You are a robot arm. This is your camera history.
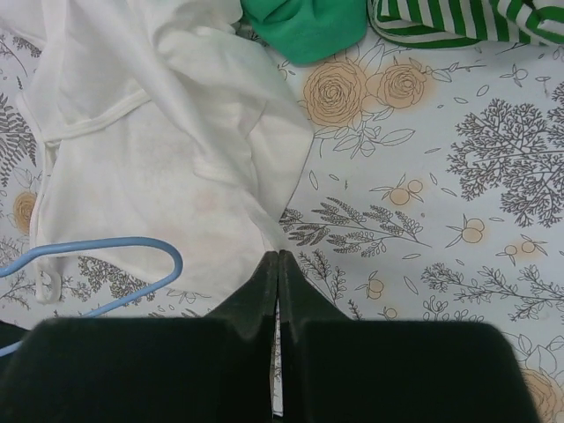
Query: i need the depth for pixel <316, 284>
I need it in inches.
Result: About 9.4 inches
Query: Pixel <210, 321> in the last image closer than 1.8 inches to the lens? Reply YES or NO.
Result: YES
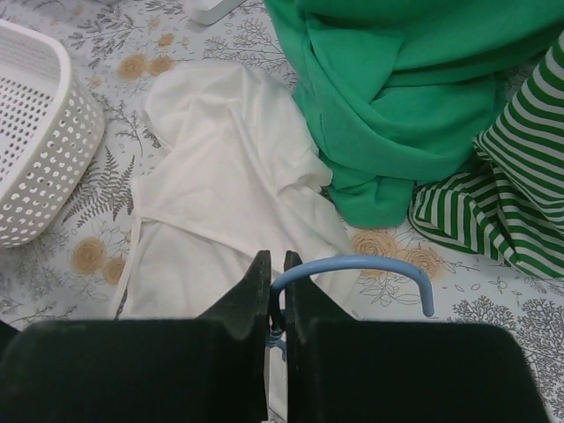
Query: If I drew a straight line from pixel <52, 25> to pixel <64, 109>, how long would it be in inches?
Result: About 10.3 inches
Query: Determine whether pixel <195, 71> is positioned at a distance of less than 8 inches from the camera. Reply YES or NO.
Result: NO
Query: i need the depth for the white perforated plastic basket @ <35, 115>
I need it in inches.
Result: About 17.2 inches
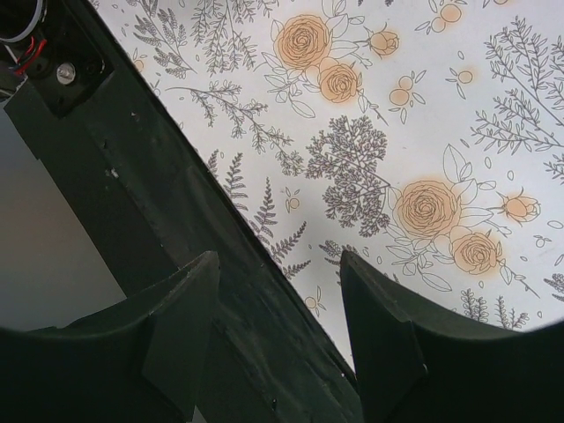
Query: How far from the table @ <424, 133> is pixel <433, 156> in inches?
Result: About 0.6 inches
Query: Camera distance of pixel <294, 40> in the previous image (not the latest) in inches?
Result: About 10.1 inches
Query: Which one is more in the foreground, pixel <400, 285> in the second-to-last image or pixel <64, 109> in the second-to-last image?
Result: Pixel <400, 285> in the second-to-last image
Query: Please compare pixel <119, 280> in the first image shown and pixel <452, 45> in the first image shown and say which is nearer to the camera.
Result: Pixel <452, 45> in the first image shown
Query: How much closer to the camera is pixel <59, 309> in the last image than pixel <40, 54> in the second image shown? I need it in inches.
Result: 2.6 inches
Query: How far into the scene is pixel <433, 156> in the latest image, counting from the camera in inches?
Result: About 9.0 inches
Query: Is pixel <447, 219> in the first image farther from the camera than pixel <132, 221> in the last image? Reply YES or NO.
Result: NO
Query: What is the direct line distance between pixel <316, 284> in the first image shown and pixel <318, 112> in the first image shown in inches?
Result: About 4.5 inches
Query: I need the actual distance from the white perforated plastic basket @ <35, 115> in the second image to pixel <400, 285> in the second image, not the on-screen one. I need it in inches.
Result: About 18.8 inches
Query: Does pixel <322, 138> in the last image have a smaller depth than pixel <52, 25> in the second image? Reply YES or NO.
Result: YES
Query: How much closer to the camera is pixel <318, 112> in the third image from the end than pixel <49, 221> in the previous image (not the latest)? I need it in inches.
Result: 6.0 inches
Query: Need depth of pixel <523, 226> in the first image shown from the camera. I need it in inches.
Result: About 7.8 inches
